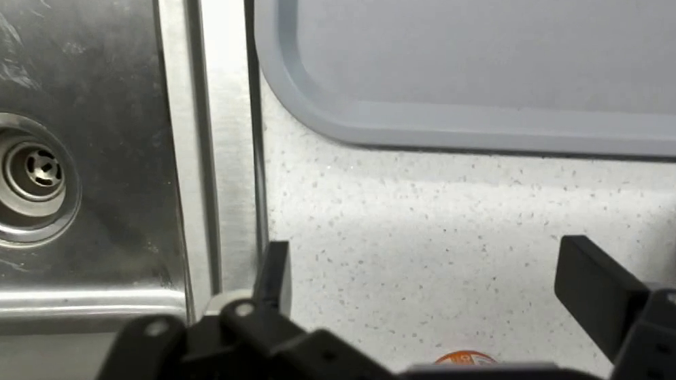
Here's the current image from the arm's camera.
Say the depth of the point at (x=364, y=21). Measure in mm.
261
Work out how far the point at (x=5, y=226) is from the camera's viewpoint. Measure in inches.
16.9
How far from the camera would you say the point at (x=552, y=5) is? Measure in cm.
26.2
